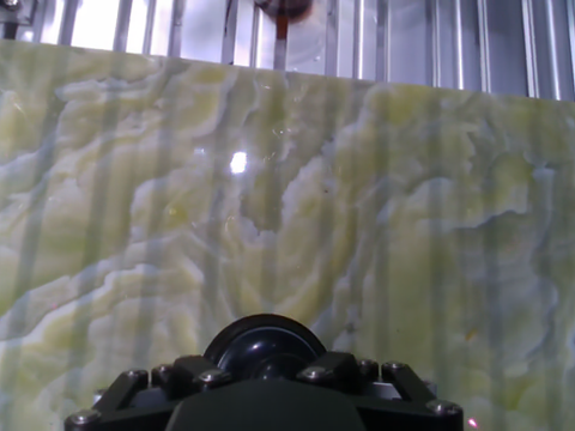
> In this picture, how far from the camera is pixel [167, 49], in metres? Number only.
0.405
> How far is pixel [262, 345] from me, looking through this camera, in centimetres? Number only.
22.4
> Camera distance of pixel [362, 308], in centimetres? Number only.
37.7
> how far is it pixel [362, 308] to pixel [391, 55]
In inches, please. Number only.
7.9
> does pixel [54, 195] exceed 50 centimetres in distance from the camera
Nope.
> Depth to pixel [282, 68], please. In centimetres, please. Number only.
41.4
